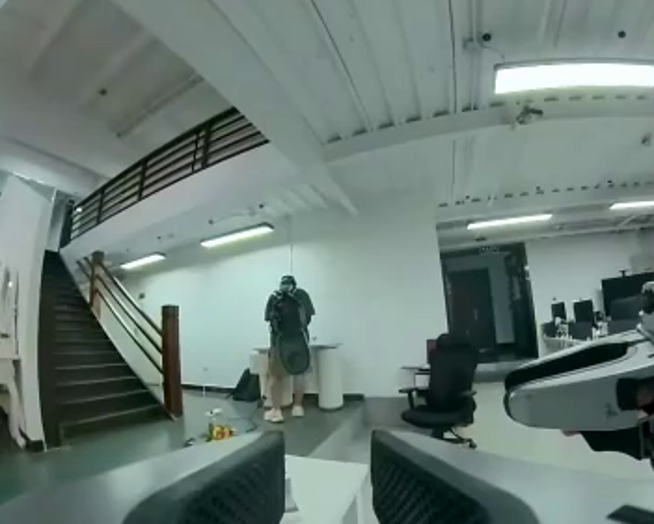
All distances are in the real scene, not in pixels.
As the crow flies, the spot at pixel (455, 291) to the spot at pixel (366, 204) is 2.89 m.
Of the spot at pixel (248, 368) and the spot at pixel (449, 401), the one sitting further away is the spot at pixel (248, 368).
The distance between the camera and the spot at pixel (541, 248) comes out to 4.65 m.
The nearer to the camera, of the spot at pixel (366, 204) and the spot at pixel (455, 291), is the spot at pixel (366, 204).
The picture puts the spot at pixel (422, 319) at a depth of 3.08 m.
